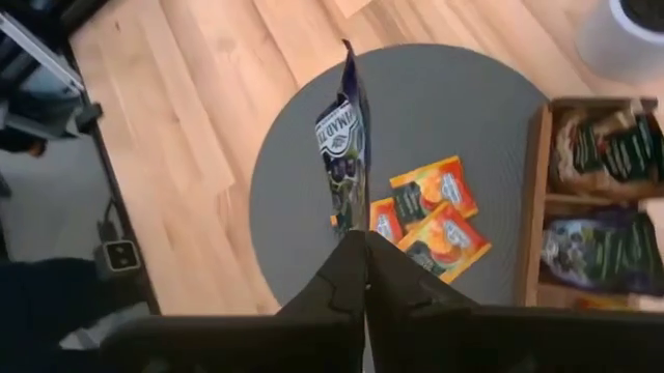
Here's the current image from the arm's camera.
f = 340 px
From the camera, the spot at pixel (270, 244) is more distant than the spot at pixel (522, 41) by 79 mm.
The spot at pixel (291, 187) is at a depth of 423 mm.
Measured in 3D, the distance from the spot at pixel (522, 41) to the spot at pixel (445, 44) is 77 mm.
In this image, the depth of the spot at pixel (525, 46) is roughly 346 mm.
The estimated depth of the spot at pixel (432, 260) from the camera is 354 mm.
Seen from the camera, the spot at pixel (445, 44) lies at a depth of 374 mm.
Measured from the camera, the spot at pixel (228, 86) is 471 mm away.
